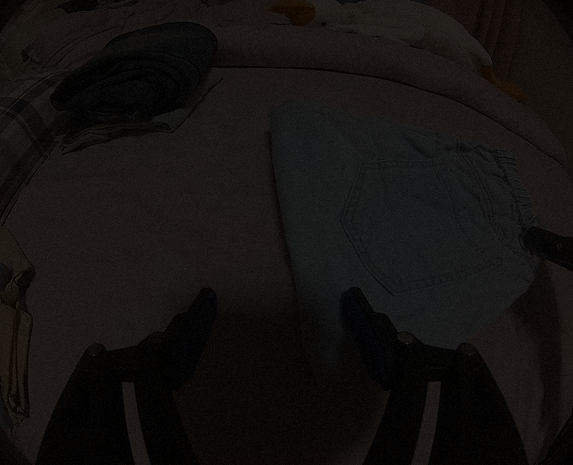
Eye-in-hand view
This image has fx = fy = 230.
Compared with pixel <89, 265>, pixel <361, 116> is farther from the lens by 39 mm.
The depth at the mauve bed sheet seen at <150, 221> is 151 mm.
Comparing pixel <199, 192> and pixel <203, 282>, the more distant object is pixel <199, 192>.
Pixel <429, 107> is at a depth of 295 mm.
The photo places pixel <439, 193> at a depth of 143 mm.
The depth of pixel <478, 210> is 133 mm.
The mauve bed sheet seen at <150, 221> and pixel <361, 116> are 188 mm apart.
